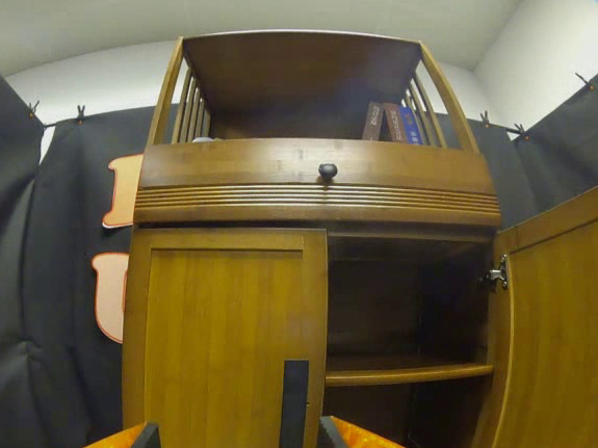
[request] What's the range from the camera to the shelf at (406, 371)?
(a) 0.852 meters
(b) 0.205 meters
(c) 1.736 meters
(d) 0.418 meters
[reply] d
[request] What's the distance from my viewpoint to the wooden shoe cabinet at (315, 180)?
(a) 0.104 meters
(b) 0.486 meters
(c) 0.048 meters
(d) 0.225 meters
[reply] b
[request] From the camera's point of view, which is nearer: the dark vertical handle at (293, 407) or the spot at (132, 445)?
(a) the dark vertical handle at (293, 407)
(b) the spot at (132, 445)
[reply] b
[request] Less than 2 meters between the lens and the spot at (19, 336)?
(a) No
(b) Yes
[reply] b
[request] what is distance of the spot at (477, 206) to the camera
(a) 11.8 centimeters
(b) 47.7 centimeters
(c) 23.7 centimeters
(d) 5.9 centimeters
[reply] b
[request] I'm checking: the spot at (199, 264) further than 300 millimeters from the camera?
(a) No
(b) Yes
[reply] b
